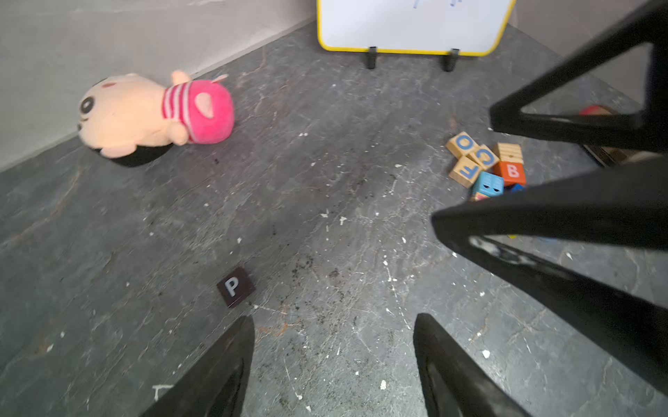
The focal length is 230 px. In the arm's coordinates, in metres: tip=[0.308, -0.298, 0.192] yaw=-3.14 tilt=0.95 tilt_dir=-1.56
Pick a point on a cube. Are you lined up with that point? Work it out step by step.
Cube: at (488, 186)
Going straight down, the gripper lands at: (336, 328)
Gap right in the image ~ 0.196 m
Gap up in the image ~ 0.153 m
Image right, in the arm's axes = (cos(yaw), sin(yaw)) = (cos(-3.14), sin(-3.14)) = (-1.000, -0.002)
Image up, in the arm's axes = (-sin(yaw), cos(yaw)) = (0.002, -1.000)
Move = gap right * image right + gap up * image up = 0.196 * (-1.000, -0.002) + 0.153 * (0.002, -1.000) = (-0.196, -0.153) m
Target = tip + move = (0.308, -0.298) + (-0.196, -0.153) = (0.112, -0.451) m
Length of the move = sqrt((-0.196)**2 + (-0.153)**2) = 0.249 m
Lined up (within 0.02 m)? 0.249 >= 0.02, so no
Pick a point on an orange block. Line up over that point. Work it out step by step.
Orange block: at (509, 170)
Going straight down, the gripper lands at: (336, 328)
Gap right in the image ~ 0.233 m
Gap up in the image ~ 0.178 m
Image right, in the arm's axes = (cos(yaw), sin(yaw)) = (cos(-3.14), sin(-3.14)) = (-1.000, -0.002)
Image up, in the arm's axes = (-sin(yaw), cos(yaw)) = (0.002, -1.000)
Move = gap right * image right + gap up * image up = 0.233 * (-1.000, -0.002) + 0.178 * (0.002, -1.000) = (-0.233, -0.178) m
Target = tip + move = (0.308, -0.298) + (-0.233, -0.178) = (0.075, -0.476) m
Length of the move = sqrt((-0.233)**2 + (-0.178)**2) = 0.293 m
Lined up before the move (within 0.02 m)? 0.293 >= 0.02, so no
